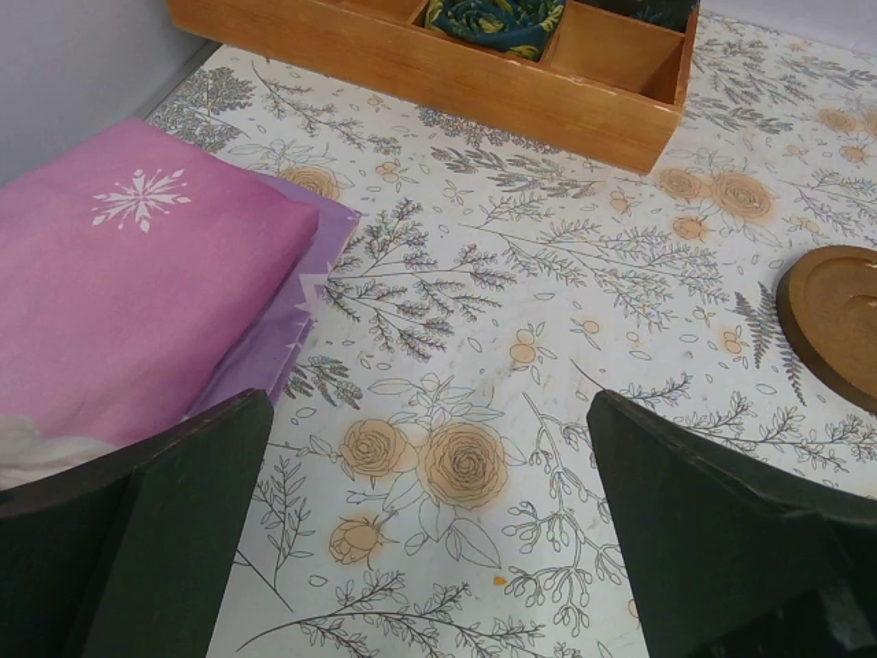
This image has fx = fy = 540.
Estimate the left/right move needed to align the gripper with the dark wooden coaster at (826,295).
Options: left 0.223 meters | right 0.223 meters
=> right 0.223 meters
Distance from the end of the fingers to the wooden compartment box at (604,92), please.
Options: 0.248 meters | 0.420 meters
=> 0.248 meters
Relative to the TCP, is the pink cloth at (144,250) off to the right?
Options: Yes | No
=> No
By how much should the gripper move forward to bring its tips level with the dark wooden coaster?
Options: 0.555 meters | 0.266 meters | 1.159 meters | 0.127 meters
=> 0.127 meters
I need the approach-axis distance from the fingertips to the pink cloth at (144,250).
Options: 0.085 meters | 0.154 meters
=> 0.085 meters
